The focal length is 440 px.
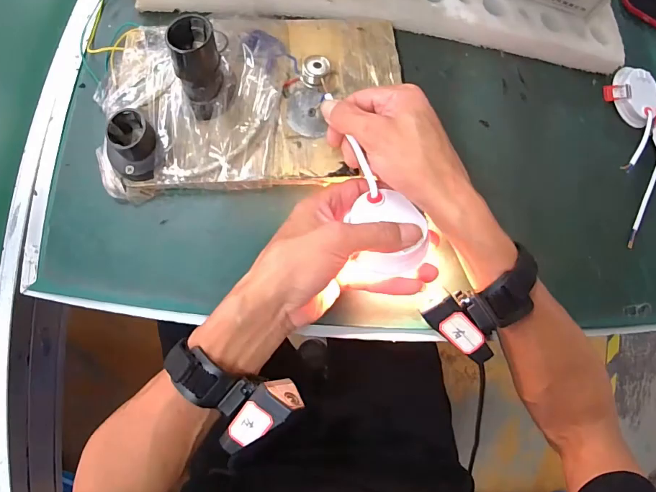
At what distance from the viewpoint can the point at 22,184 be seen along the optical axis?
1.237 ft

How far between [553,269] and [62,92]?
1.751 ft

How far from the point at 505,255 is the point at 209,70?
26.6 cm

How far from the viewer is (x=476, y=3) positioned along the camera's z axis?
1.250 feet

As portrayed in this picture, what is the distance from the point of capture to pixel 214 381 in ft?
0.954

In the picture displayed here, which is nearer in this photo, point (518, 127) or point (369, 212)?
point (369, 212)

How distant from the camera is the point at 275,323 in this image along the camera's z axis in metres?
0.301

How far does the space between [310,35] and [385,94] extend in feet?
0.404

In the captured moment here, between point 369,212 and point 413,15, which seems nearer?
point 369,212

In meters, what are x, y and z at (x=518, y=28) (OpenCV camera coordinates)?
(0.199, -0.219, 0.385)

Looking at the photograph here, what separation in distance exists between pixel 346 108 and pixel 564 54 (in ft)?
0.889

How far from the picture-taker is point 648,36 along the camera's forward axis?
1.463 feet

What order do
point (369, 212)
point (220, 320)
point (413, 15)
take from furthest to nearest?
1. point (413, 15)
2. point (369, 212)
3. point (220, 320)

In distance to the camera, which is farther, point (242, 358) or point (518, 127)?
point (518, 127)

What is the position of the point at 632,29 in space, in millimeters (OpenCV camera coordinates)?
(424, -283, 447)

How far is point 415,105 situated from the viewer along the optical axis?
0.310m

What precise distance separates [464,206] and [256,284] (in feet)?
0.494

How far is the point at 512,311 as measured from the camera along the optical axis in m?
0.307

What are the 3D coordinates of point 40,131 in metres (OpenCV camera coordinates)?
(-0.305, -0.113, 0.384)

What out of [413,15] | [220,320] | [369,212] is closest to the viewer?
[220,320]

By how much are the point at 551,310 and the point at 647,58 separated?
405mm

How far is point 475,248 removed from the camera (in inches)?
11.99

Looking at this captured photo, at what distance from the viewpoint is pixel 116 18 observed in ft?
1.300
